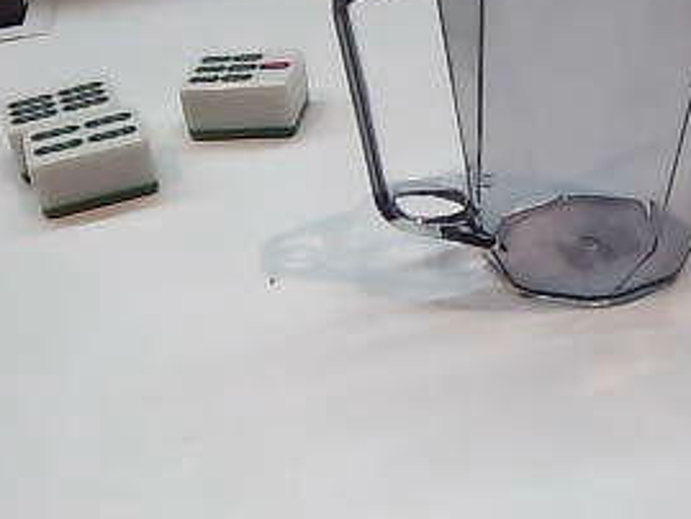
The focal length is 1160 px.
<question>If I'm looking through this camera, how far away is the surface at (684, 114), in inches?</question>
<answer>12.4</answer>
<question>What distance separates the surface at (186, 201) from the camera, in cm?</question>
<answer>42.9</answer>
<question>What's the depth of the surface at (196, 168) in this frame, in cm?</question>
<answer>45.0</answer>
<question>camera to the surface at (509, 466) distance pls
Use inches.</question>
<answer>11.4</answer>
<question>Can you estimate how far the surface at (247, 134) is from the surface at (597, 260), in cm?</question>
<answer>17.6</answer>
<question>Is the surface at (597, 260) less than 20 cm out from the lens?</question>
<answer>No.</answer>
